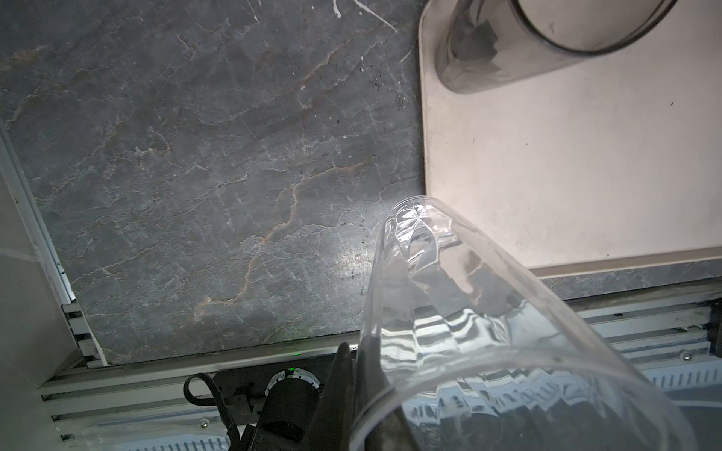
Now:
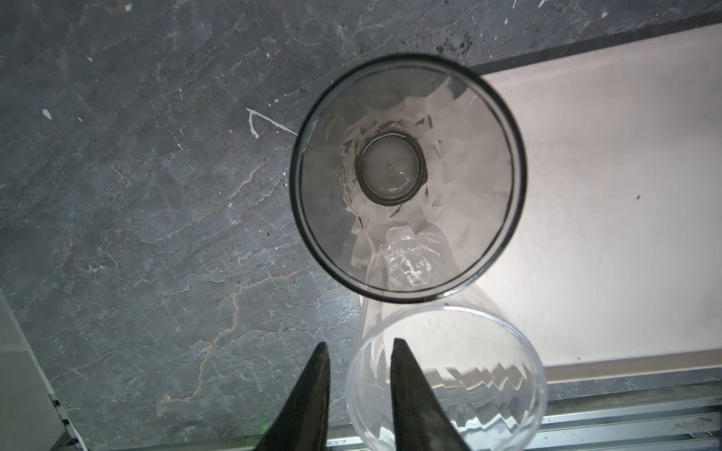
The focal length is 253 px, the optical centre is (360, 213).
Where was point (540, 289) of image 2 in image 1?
[583, 188]
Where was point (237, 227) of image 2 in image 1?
[306, 112]
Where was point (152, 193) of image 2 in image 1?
[219, 68]
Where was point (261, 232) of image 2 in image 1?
[331, 119]
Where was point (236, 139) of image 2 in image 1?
[317, 17]
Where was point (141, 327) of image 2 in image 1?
[188, 220]
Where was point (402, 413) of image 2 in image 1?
on the gripper
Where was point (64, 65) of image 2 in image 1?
out of view
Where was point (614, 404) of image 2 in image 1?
[629, 301]
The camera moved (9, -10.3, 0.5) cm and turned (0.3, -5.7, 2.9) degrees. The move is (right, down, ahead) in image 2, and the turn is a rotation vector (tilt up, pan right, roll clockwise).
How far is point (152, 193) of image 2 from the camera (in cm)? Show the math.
Same point in image 1: (219, 68)
Lens distortion: small, but non-square pixels can throw off triangulation
Depth by eye ~ 25.2 cm
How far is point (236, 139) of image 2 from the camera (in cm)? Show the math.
Same point in image 1: (317, 17)
Lens distortion: small, but non-square pixels can throw off triangulation
Depth by eye ~ 23.5 cm
